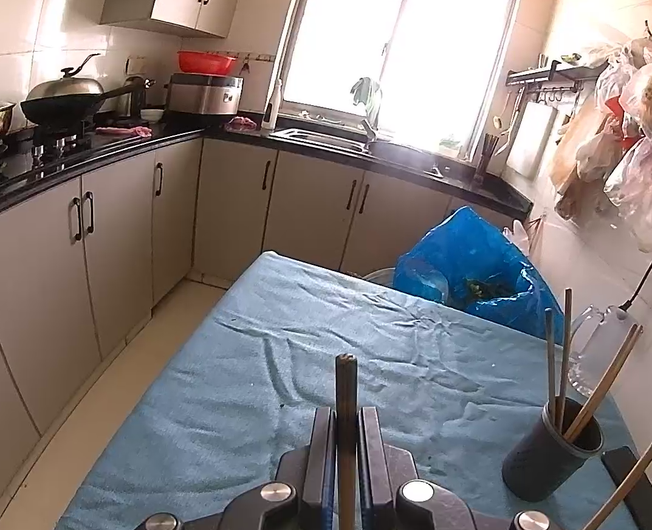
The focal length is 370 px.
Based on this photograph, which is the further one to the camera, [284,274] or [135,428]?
[284,274]

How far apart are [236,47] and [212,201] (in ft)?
3.21

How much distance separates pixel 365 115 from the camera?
1752 millimetres

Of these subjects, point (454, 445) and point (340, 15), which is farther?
point (340, 15)

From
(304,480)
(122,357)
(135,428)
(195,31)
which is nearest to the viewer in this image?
(304,480)

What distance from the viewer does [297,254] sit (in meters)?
1.70

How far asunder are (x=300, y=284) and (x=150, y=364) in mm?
997

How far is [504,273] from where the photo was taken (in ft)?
2.88

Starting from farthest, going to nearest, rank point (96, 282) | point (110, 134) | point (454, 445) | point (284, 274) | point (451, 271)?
point (110, 134) → point (96, 282) → point (451, 271) → point (284, 274) → point (454, 445)

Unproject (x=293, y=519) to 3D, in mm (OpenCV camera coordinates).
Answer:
(-8, 56, 69)

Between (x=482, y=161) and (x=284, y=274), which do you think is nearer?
(x=284, y=274)

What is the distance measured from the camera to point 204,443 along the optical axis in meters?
0.31

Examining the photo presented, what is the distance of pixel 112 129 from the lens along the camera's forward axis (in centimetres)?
118.0

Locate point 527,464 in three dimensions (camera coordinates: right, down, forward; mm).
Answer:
(211, 202, 307)

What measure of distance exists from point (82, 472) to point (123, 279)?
2.264ft

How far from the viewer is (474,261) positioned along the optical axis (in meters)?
0.89

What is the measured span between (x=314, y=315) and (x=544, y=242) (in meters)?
1.06

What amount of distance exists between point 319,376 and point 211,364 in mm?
128

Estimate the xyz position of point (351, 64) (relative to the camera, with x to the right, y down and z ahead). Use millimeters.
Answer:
(128, -1156, 1910)

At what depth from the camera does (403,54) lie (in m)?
1.82

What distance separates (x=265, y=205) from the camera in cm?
163.0

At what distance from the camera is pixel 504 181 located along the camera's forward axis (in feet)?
5.88

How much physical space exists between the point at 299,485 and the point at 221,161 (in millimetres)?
1651
